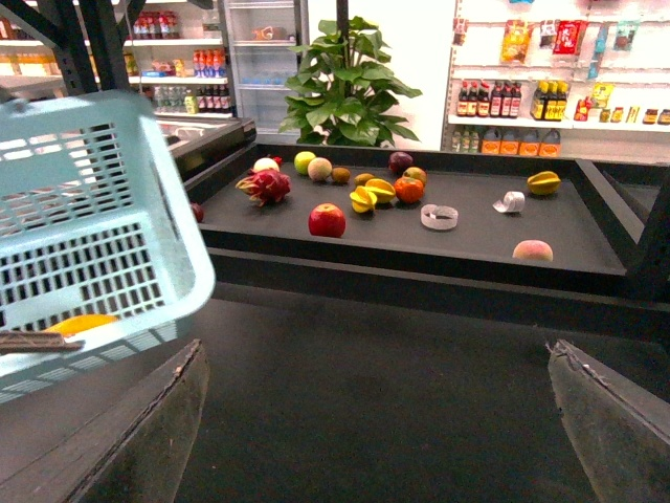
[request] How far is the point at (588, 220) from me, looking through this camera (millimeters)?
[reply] Looks like 1130mm.
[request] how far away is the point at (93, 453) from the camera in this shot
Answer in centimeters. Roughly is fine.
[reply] Its depth is about 6cm.
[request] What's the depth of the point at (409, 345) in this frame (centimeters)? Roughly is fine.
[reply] Looks like 71cm.
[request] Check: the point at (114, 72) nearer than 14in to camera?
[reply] No
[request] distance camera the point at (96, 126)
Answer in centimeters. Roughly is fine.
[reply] The depth is 53cm.
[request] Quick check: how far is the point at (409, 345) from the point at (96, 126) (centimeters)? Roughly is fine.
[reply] My estimate is 56cm.
